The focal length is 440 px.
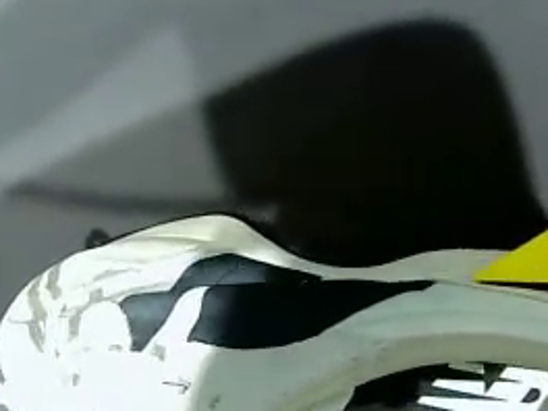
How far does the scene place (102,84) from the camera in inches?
8.92

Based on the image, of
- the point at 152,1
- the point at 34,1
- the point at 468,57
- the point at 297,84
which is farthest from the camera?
the point at 34,1

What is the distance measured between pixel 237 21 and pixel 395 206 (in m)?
0.112

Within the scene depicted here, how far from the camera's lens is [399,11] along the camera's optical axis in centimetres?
17.4

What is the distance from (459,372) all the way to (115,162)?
0.624 ft

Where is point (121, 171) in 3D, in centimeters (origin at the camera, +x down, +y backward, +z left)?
(-2.0, -22.2, 7.9)

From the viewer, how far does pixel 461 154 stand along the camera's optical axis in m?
0.167

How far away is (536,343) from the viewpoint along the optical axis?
0.087 m

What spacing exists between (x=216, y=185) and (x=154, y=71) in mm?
71

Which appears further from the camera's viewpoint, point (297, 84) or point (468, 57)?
point (297, 84)

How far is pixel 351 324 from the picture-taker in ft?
0.329

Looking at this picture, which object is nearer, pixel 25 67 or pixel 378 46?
pixel 378 46

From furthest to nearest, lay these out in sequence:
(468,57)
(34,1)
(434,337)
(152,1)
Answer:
1. (34,1)
2. (152,1)
3. (468,57)
4. (434,337)

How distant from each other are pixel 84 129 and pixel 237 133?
0.096m

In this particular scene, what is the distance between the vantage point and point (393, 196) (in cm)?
17.6

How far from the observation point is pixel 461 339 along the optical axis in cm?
9.1

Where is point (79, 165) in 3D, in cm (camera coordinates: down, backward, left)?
(-2.6, -23.2, 10.8)

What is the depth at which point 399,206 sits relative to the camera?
0.175 meters

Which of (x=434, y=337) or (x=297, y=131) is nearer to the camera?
(x=434, y=337)

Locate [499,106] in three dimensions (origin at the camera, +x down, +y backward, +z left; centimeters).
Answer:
(-4.3, -16.1, -9.2)

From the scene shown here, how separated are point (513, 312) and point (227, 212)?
5.32 inches

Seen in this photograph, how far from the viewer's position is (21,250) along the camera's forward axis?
0.251 meters

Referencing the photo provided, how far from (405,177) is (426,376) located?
0.263 feet
